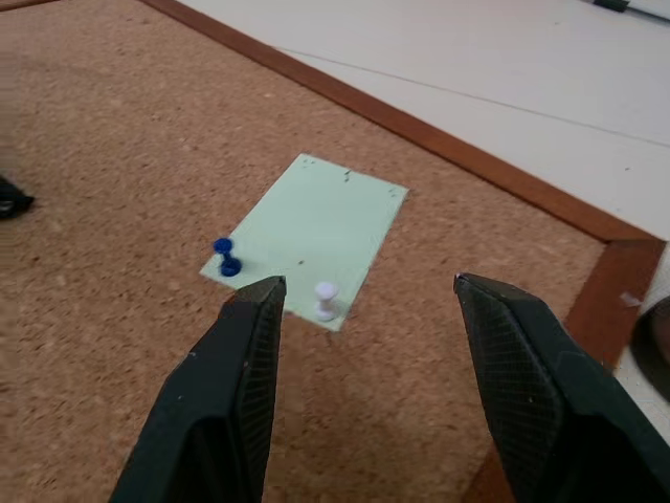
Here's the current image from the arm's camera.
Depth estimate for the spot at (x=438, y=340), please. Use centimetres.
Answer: 12.6 centimetres.
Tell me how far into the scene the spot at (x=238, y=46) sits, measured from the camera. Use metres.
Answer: 0.247 metres.
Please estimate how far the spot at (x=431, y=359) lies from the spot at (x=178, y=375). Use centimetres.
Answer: 7.9 centimetres.
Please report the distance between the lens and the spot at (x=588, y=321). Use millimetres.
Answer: 133 millimetres.
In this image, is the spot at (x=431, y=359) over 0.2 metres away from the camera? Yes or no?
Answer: No.
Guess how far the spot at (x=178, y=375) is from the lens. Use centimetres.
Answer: 6.5 centimetres.
